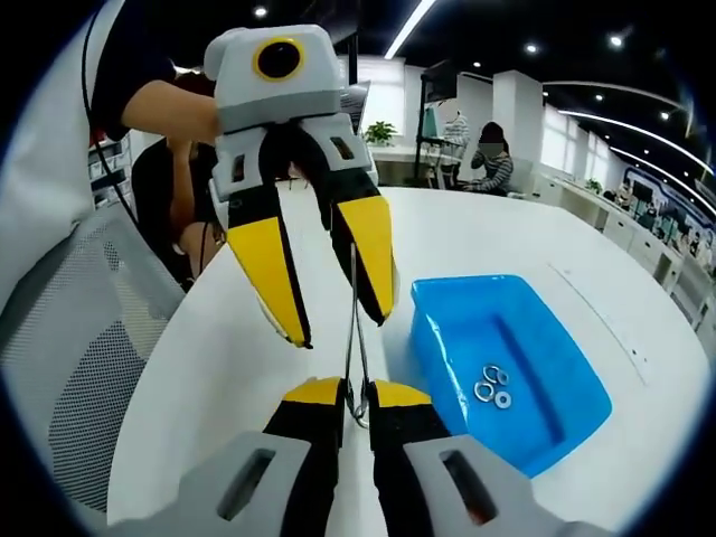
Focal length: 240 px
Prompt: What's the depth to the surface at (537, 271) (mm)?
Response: It's roughly 301 millimeters from the lens.

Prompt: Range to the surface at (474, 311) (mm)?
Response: Approximately 208 millimeters.

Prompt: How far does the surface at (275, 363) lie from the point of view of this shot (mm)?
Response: It's 179 millimeters away.

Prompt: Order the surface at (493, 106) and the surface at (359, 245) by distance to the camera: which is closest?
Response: The surface at (359, 245) is nearer the lens.

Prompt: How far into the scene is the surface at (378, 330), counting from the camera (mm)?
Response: Somewhere near 213 millimeters.

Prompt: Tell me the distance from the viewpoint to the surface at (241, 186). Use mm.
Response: I'd say 90 millimeters.

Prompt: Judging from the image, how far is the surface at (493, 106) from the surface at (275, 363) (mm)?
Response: It's about 4746 millimeters.

